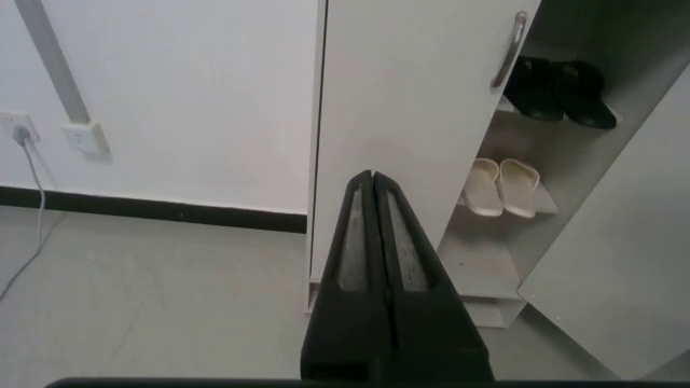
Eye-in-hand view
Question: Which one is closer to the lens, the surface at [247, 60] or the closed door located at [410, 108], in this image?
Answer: closed door located at [410, 108]

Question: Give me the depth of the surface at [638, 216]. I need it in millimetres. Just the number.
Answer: 531

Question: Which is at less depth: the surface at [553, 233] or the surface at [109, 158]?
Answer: surface at [553, 233]

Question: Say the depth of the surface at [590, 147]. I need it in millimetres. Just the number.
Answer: 589

